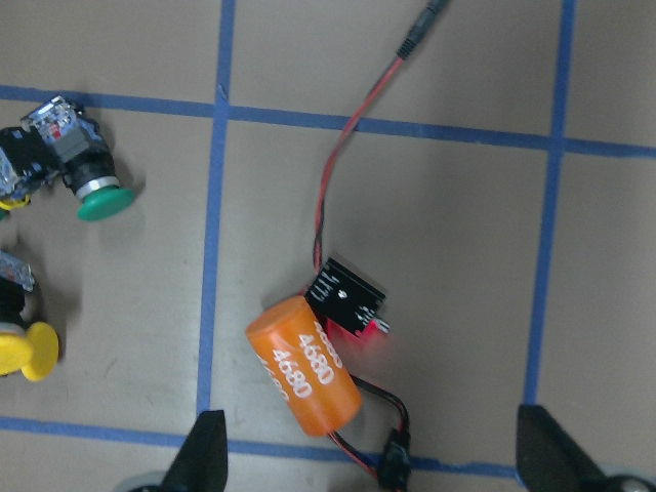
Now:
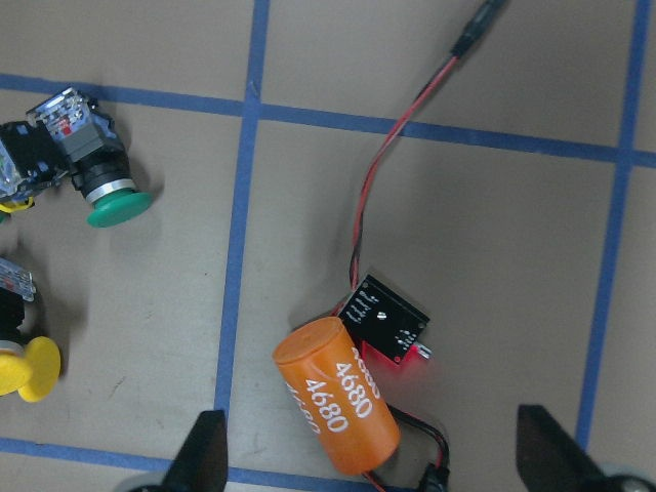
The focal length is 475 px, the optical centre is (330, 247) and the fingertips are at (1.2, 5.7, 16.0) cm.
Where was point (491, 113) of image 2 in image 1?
[435, 108]
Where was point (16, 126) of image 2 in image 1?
[12, 131]
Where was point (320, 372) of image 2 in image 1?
[285, 343]
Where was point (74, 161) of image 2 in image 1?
[64, 162]
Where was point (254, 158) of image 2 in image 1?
[225, 155]
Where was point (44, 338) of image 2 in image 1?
[43, 324]
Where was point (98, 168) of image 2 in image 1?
[86, 167]
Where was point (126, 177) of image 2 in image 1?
[110, 175]
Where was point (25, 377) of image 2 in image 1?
[26, 357]
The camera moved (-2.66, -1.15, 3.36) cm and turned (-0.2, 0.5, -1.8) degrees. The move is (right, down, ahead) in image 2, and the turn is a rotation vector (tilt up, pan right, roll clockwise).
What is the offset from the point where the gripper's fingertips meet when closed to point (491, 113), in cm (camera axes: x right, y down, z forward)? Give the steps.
Same point in image 1: (435, 108)
Lens distortion: small
Without the rotation = (435, 108) rotated by (0.2, -0.5, 1.8) degrees = (435, 110)
Disparity in x = 435 - 491 = -56 px
Pixels from centre = 435 - 330 = 105 px
Depth = (focal length * move right - pixels from centre * move ahead) / disparity = (475 * (-2.66) - 105 * 3.36) / (-56) = (-1263.5 - 352.8) / (-56) = -1616.3 / (-56) = 28.9 cm
Right of the camera = (x - centre x) * depth / focal length = (491 - 330) * 28.9 / 475 = 9.8 cm
Down from the camera = (y - centre y) * depth / focal length = (113 - 247) * 28.9 / 475 = -8.2 cm
Offset = (right, down, depth) - fingertips = (9.8, -8.2, 28.9) - (1.2, 5.7, 16.0) = (8.6, -13.9, 12.9) cm
Is that point where the fingertips would close? no
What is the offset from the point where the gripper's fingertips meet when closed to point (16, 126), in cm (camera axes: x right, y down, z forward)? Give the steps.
Same point in image 1: (12, 131)
Lens distortion: small
Without the rotation = (12, 131) rotated by (0.2, -0.5, 1.8) degrees = (10, 118)
Disparity in y = 118 - 126 = -8 px, too small to triangulate
Estimated depth ~ 25.3 cm
Right of the camera = (x - centre x) * depth / focal length = (16 - 330) * 25.3 / 475 = -16.7 cm
Down from the camera = (y - centre y) * depth / focal length = (126 - 247) * 25.3 / 475 = -6.4 cm
Offset = (right, down, depth) - fingertips = (-16.7, -6.4, 25.3) - (1.2, 5.7, 16.0) = (-17.9, -12.1, 9.3) cm
Is that point where the fingertips would close? no
